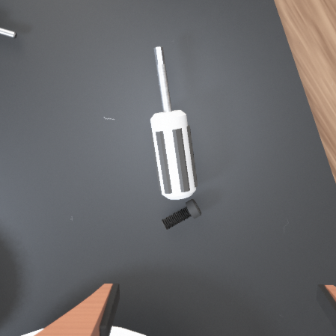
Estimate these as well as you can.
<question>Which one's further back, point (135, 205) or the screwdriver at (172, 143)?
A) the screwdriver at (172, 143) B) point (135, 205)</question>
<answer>B</answer>
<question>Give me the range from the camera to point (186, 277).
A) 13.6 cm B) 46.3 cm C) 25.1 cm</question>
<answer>C</answer>
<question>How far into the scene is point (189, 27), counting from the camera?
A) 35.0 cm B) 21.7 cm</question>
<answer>B</answer>
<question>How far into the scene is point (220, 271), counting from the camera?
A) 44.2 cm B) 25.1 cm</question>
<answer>B</answer>
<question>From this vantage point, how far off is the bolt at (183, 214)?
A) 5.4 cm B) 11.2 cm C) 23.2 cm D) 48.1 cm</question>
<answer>C</answer>
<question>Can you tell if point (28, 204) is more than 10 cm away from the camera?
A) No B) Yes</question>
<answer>B</answer>
